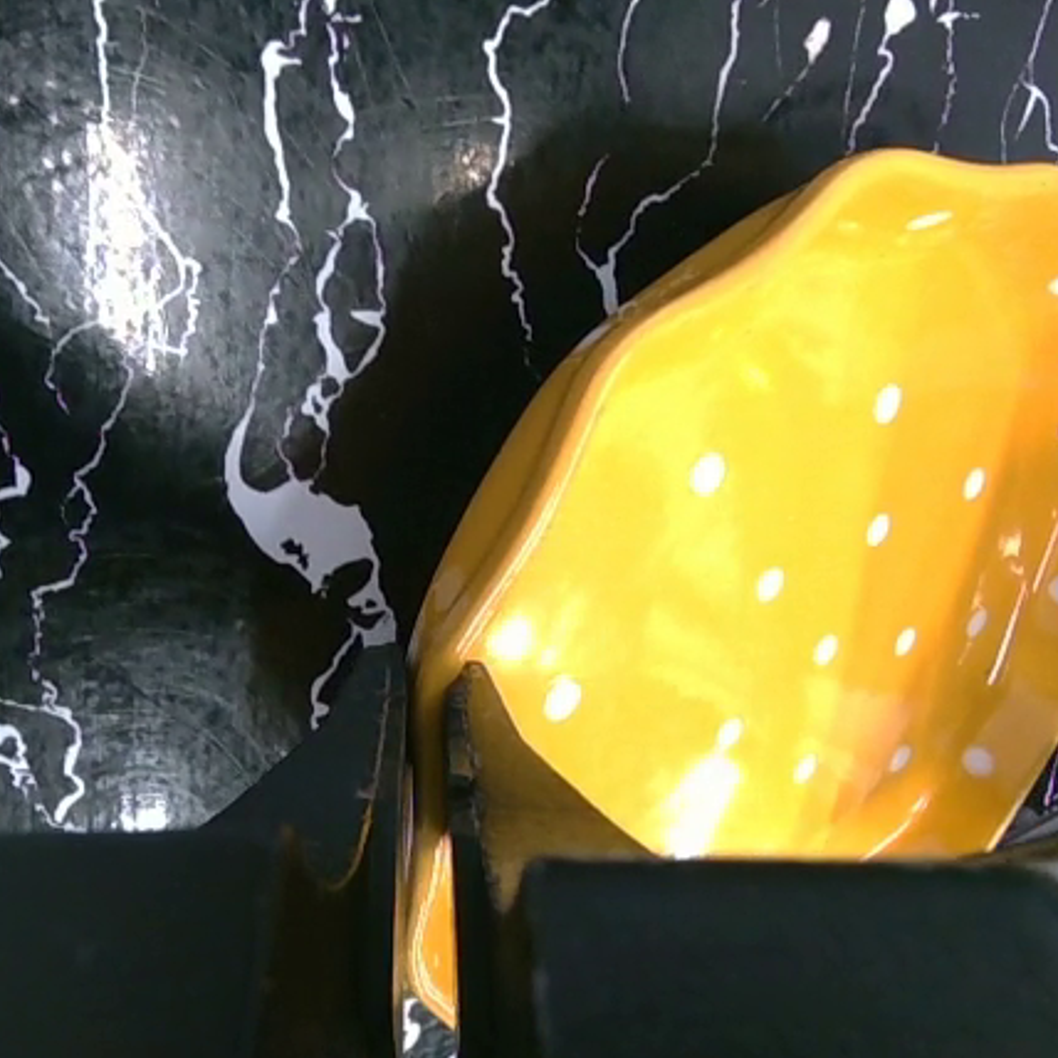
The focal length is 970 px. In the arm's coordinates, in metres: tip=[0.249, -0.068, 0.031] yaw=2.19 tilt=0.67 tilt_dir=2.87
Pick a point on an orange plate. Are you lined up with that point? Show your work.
Orange plate: at (784, 564)
Going straight down, the gripper lands at: (364, 615)
Error right in the image ≈ 0.085 m
Error up in the image ≈ -0.004 m
Image right, in the arm's axes = (cos(yaw), sin(yaw)) = (cos(2.19), sin(2.19)) = (-0.580, 0.814)
Image up, in the arm's axes = (-sin(yaw), cos(yaw)) = (-0.814, -0.580)
Move = error right × image right + error up × image up = 0.085 × (-0.580, 0.814) + (-0.004) × (-0.814, -0.580) = (-0.046, 0.072) m
New position = tip + move = (0.249, -0.068) + (-0.046, 0.072) = (0.203, 0.004) m
Distance to move = √((-0.046)² + 0.072²) = 0.085 m
Lined up (within 0.02 m)? 0.085 ≥ 0.02, so no
